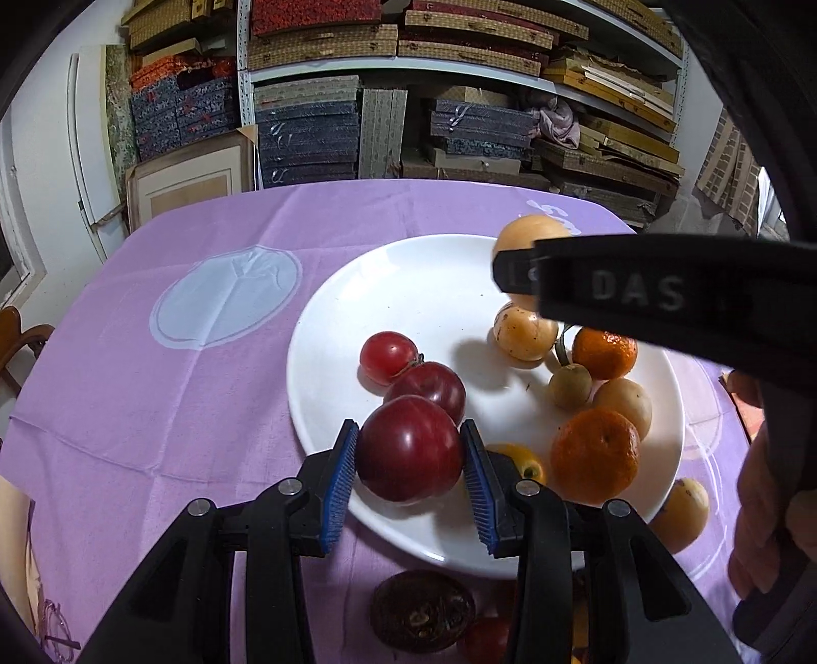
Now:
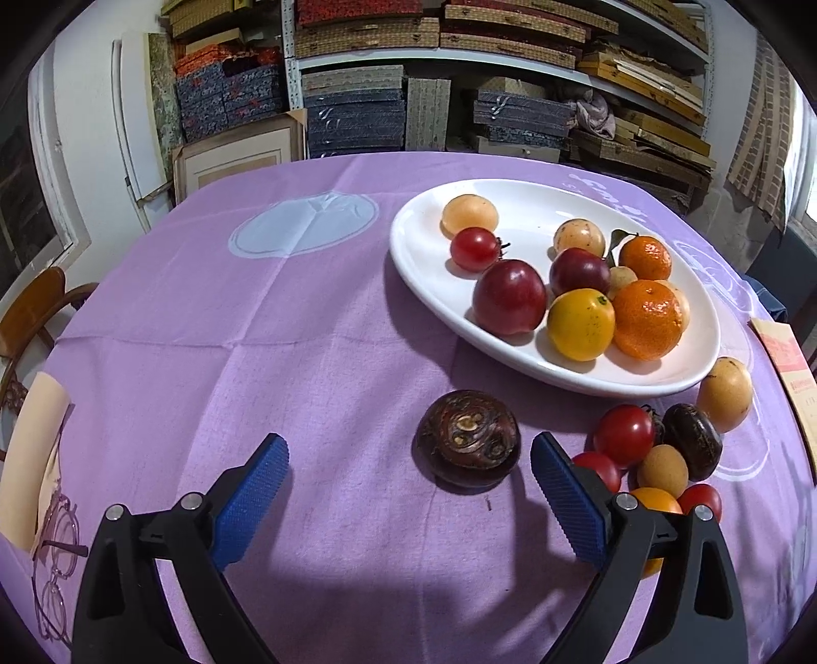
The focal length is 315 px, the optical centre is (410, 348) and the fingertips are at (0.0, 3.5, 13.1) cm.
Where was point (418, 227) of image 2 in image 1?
[331, 319]
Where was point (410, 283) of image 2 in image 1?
[296, 425]
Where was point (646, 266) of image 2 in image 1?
[606, 363]
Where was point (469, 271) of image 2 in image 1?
[380, 386]
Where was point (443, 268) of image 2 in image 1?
[355, 379]
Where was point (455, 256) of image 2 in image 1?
[366, 367]
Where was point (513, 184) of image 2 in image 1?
[452, 240]
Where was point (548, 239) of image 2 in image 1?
[491, 316]
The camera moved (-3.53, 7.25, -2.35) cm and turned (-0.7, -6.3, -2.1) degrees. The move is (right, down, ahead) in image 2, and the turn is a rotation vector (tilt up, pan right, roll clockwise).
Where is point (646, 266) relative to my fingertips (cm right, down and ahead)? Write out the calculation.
In image 1: (606, 363)
Lens distortion: too large to triangulate
Depth: about 17.7 cm
Right of the camera: about 17.3 cm
Down from the camera: about -6.0 cm
Offset = (right, down, depth) - fingertips = (17.3, -6.0, 17.7) - (0.0, 3.5, 13.1) = (17.3, -9.5, 4.6) cm
Would the fingertips close on that exact spot? no
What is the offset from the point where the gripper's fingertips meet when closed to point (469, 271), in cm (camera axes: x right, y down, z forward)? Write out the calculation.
In image 1: (380, 386)
Lens distortion: small
Corrected for the turn = (380, 386) rotated by (0.7, 6.3, 2.1) degrees = (413, 381)
Shift in y = 381 - 271 = 110 px
Pixels from centre = 381 - 348 = 33 px
Depth = (focal length * move down - pixels from centre * move ahead) / shift = (315 * 7.25 - 33 * (-2.35)) / 110 = (2283.75 - (-77.55)) / 110 = 2361.3 / 110 = 21.5 cm
Right of the camera: about 4.1 cm
Down from the camera: about -5.4 cm
Offset = (right, down, depth) - fingertips = (4.1, -5.4, 21.5) - (0.0, 3.5, 13.1) = (4.1, -8.9, 8.4) cm
Would the fingertips close on that exact spot? no
